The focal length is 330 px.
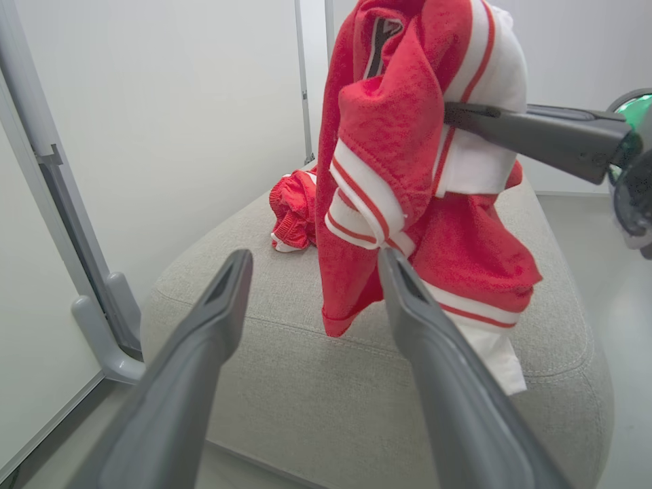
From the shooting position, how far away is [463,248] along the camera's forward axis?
0.679ft

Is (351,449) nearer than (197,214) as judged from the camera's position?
Yes

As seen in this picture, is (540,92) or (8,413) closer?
(8,413)

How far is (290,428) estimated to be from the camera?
1.254 feet

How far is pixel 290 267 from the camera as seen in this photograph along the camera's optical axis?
418 mm

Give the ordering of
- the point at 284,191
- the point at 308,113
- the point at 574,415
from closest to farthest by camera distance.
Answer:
1. the point at 574,415
2. the point at 284,191
3. the point at 308,113

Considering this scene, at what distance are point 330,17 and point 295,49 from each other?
185mm

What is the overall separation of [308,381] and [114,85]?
65.0 cm

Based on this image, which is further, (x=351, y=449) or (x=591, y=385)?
(x=351, y=449)

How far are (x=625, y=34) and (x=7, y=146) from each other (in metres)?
1.55

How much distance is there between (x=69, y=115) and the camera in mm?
546

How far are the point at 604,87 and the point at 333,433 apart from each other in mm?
1338

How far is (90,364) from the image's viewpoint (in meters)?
0.64

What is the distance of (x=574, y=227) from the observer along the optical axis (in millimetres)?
1125

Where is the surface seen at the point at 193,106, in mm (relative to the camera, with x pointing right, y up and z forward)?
(-335, 353, 829)

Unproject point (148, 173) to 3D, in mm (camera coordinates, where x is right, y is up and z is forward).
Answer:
(-389, 157, 720)

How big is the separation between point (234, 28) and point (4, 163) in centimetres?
73.7

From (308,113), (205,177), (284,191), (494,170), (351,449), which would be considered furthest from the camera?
(308,113)

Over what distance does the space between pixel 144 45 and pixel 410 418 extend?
0.82 metres

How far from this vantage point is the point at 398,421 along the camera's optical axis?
12.45 inches

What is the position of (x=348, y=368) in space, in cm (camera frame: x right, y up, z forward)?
(2.2, -12.1, 32.9)

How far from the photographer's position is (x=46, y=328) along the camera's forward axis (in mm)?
551

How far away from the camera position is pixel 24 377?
52.1 centimetres
